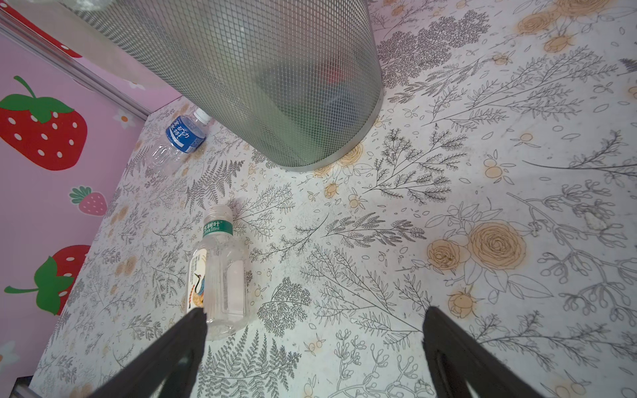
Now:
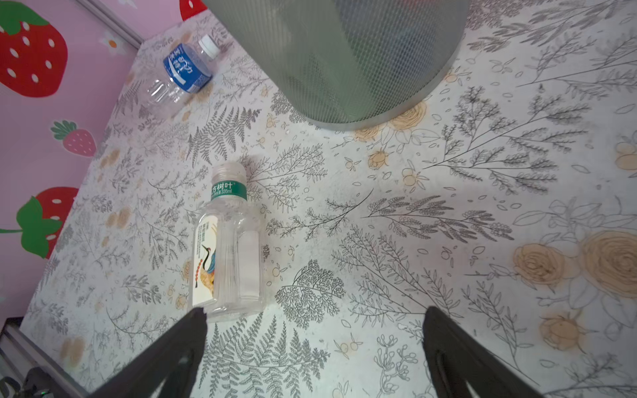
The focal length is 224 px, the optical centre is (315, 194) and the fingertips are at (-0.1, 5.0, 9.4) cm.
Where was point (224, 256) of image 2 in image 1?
[215, 285]
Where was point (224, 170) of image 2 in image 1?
[213, 212]
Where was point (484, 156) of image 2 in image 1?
[403, 179]
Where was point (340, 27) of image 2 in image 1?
[279, 103]
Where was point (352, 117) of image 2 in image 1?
[307, 161]
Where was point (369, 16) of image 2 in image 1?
[303, 93]
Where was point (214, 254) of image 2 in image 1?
[203, 279]
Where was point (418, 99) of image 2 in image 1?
[356, 141]
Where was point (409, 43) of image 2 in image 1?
[337, 106]
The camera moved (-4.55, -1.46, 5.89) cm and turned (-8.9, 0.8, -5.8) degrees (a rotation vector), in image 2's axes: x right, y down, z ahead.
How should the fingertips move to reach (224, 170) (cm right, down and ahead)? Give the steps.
Same point in image 1: (213, 212)
Lens distortion: small
With the camera's turn undone = (213, 212) rotated by (8.9, -0.8, 5.8) degrees = (209, 167)
Parallax in x = 209 − 224 = -15 px
Pixels from centre = 209 − 315 = -106 px
Depth = (focal length × move right − pixels from centre × move ahead) / parallax = (224 × (-4.55) − (-106) × 5.89) / (-15) = (-1019.2 − (-624.34)) / (-15) = -394.86 / (-15) = 26.3 cm
Right of the camera ≈ -10.7 cm
Down from the camera ≈ -2.6 cm
Offset = (right, down, depth) − fingertips = (-10.7, -2.6, 26.3) − (-0.1, 5.0, 9.4) = (-10.6, -7.6, 16.9) cm
Between the fingers? no
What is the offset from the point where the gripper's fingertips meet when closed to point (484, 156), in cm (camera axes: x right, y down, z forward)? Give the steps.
Same point in image 1: (403, 179)
Lens distortion: small
With the camera's turn undone = (403, 179) rotated by (8.9, -0.8, 5.8) degrees = (404, 153)
Parallax in x = 404 − 484 = -80 px
Pixels from centre = 404 − 315 = 89 px
Depth = (focal length × move right − pixels from centre × move ahead) / parallax = (224 × (-4.55) − 89 × 5.89) / (-80) = (-1019.2 − 524.21) / (-80) = -1543.41 / (-80) = 19.3 cm
Right of the camera ≈ 14.7 cm
Down from the camera ≈ -3.0 cm
Offset = (right, down, depth) − fingertips = (14.7, -3.0, 19.3) − (-0.1, 5.0, 9.4) = (14.8, -8.0, 9.9) cm
Between the fingers? no
